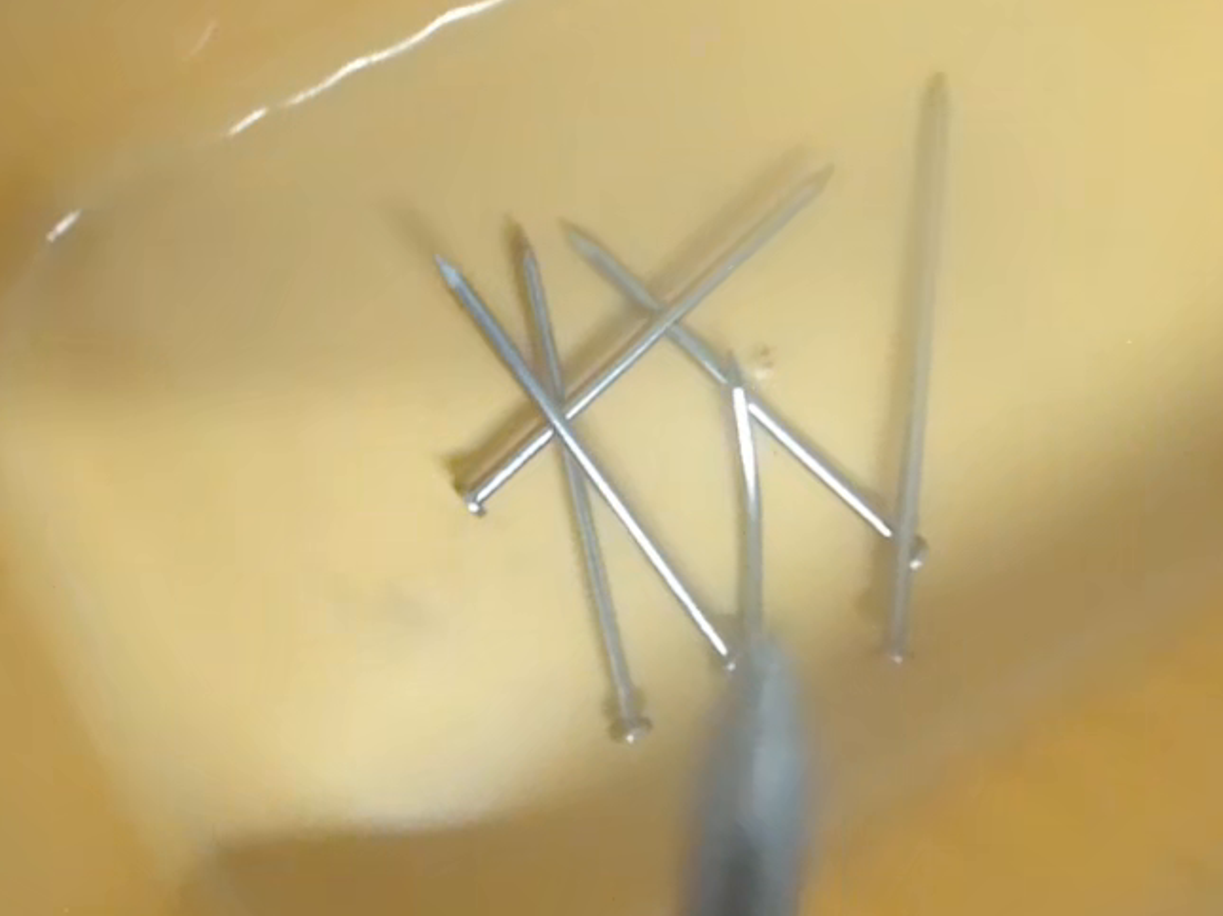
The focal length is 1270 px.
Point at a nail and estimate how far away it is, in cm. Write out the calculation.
Location: (490, 476)
Opposite edges: (465, 500), (817, 169)
Span in pixels = √((817 - 465)² + (500 - 169)²) = 483 px
True span ≈ 7.5 cm
Distance from the camera = focal length · true span / span in pixels = 1270 · 7.5 / 483 = 19.7 cm
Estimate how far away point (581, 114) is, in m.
0.201
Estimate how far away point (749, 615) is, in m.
0.206
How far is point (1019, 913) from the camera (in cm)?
17.1
